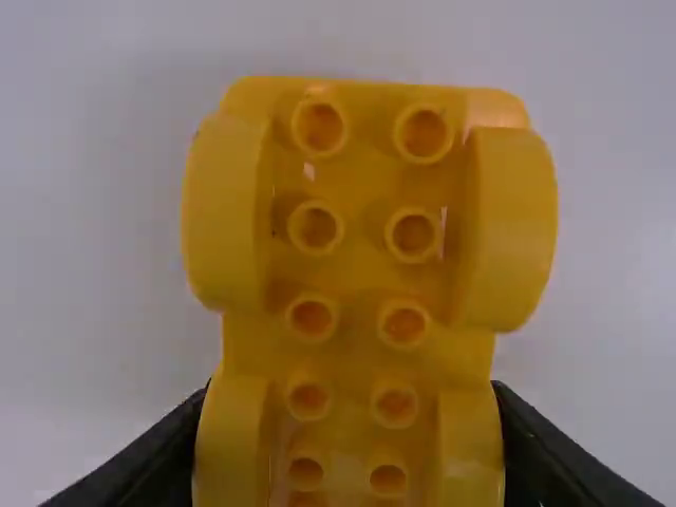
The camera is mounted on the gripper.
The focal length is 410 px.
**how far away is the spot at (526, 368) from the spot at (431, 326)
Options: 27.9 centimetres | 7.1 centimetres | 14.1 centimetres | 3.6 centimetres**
7.1 centimetres

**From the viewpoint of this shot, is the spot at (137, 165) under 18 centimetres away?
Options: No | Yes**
Yes

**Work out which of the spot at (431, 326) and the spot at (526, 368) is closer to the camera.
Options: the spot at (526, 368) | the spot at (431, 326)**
the spot at (431, 326)

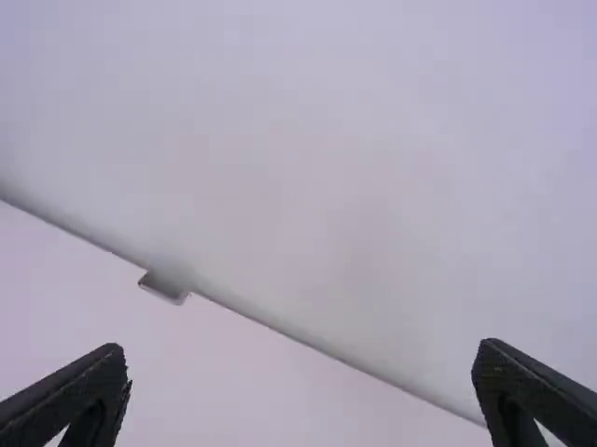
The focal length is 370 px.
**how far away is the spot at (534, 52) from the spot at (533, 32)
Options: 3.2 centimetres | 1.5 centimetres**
1.5 centimetres

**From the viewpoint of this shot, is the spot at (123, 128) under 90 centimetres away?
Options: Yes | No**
Yes

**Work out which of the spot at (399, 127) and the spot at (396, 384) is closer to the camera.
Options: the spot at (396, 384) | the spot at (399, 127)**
the spot at (399, 127)

